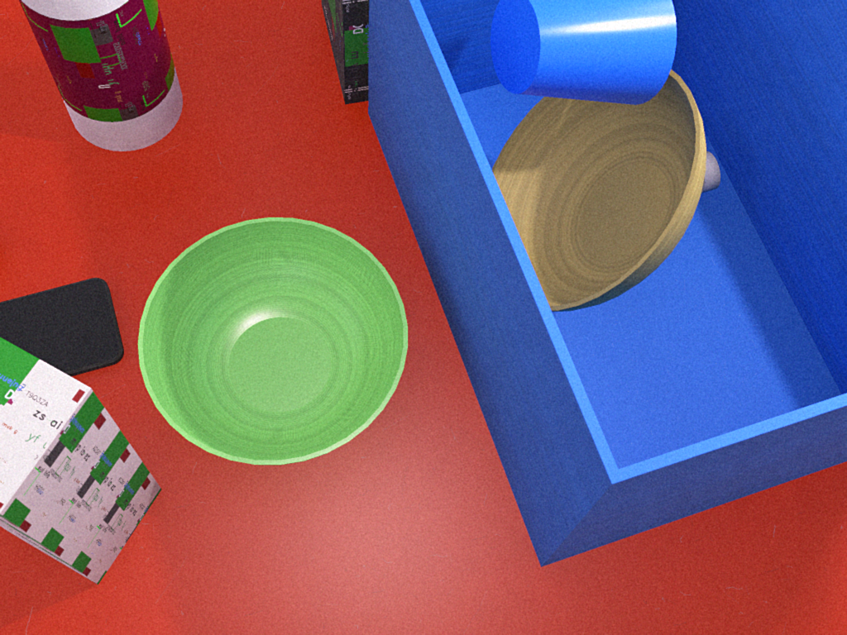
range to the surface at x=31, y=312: 75.3 cm
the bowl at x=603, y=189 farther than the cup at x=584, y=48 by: 11.4 cm
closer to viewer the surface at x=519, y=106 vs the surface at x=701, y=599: The surface at x=701, y=599
